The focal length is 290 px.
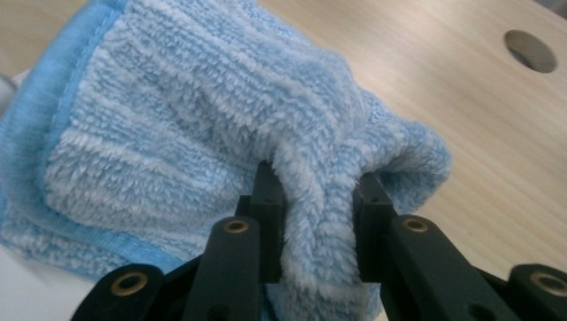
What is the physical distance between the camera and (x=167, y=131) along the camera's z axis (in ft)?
0.33

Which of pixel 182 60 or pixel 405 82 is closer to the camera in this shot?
pixel 182 60

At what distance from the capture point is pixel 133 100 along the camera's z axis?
9.8cm

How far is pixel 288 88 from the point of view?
91 mm

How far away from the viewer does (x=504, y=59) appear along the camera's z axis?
0.24 meters

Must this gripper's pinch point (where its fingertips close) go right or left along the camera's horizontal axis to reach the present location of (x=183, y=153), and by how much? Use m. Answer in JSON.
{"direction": "left", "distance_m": 0.043}

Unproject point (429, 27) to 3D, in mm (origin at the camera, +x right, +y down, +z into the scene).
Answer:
(121, -109, 237)

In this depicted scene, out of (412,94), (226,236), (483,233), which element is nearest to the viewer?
(226,236)

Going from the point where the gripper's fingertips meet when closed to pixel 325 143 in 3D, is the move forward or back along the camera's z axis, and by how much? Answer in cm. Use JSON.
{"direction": "back", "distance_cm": 2.8}

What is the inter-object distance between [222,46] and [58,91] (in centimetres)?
5.3

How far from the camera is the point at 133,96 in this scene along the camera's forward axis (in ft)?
0.32

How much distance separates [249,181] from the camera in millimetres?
100

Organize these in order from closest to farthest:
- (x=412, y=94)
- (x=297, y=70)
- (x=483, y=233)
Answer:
(x=297, y=70) → (x=483, y=233) → (x=412, y=94)

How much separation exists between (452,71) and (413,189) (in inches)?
6.44

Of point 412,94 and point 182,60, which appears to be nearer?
point 182,60

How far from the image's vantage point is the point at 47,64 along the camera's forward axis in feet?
0.30

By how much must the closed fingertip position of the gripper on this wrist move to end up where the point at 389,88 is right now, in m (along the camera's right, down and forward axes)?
(0.064, -0.055, 0.085)

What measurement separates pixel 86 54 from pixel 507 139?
0.796 feet

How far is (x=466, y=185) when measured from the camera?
0.572ft

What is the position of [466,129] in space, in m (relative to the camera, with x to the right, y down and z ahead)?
(0.123, -0.021, 0.194)

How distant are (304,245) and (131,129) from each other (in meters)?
0.07

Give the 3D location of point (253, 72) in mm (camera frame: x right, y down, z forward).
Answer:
(-10, -29, 95)

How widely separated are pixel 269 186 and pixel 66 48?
0.08 m

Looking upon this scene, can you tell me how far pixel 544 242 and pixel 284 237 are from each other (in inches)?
7.02

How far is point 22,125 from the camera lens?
0.282 feet

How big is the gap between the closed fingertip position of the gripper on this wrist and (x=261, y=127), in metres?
0.03

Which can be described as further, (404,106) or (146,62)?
(404,106)
